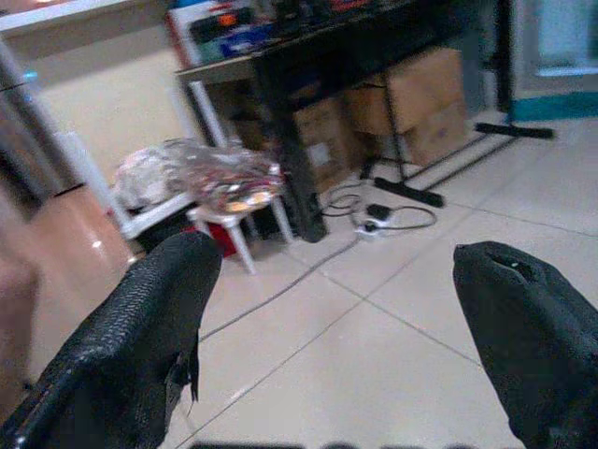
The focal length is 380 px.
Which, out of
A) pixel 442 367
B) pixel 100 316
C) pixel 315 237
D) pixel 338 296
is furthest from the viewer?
pixel 315 237

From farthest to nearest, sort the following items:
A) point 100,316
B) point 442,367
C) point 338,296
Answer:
1. point 338,296
2. point 442,367
3. point 100,316

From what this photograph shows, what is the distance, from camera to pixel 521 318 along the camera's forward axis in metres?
0.074

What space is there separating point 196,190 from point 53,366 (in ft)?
4.072

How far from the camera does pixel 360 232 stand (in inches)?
52.01

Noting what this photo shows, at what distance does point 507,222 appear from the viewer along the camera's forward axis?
1.189 meters

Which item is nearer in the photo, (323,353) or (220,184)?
(323,353)

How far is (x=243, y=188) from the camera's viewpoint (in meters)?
1.232

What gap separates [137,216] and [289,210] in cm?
57.1

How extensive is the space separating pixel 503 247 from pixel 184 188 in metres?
1.330

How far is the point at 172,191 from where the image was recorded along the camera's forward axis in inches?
58.03

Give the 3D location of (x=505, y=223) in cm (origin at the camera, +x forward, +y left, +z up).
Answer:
(119.0, -63.5, 0.4)

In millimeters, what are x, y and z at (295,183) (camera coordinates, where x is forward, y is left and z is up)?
(1310, 23, 139)

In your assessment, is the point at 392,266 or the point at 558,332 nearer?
the point at 558,332

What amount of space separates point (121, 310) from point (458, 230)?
50.29 inches

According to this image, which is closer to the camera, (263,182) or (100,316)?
(100,316)

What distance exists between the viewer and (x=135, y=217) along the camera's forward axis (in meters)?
1.418

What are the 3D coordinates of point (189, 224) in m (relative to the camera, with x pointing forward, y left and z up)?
(1.462, 0.434, 0.001)

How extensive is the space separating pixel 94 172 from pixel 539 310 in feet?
4.804

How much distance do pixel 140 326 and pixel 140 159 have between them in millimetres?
1541

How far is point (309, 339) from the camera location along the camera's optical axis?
40.72 inches

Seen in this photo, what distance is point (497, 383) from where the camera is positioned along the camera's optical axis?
9.0 cm

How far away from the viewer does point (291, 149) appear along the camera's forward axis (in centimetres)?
126.9
